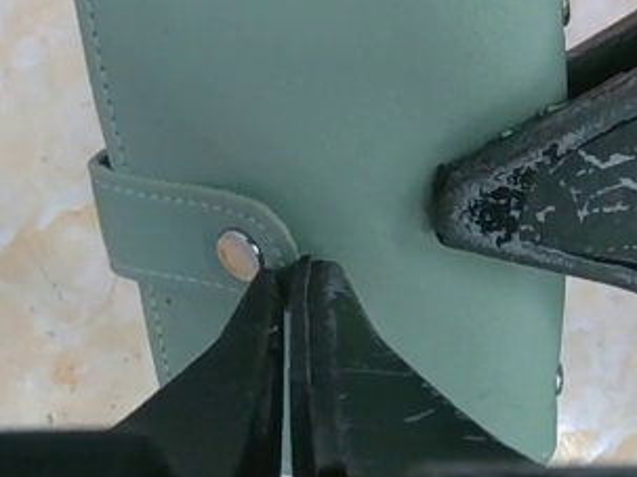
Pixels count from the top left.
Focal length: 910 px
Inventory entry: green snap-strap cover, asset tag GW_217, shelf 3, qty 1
Q1. Along the viewing direction, how far away is the spot at (593,225), in m?
A1. 0.137 metres

Q2. depth from camera for the spot at (598,211)
Give it in m.
A2. 0.136 metres

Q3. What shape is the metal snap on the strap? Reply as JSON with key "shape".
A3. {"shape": "round"}

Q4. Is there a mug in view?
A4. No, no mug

Q5. From where this photo was taken, how far away is the card holder located at (341,61), in m?
A5. 0.136 metres

Q6. How far is the spot at (112,80) from where the picture was taken, in m?
A6. 0.146 metres

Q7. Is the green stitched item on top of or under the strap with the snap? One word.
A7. Under

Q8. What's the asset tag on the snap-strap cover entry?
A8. GW_217

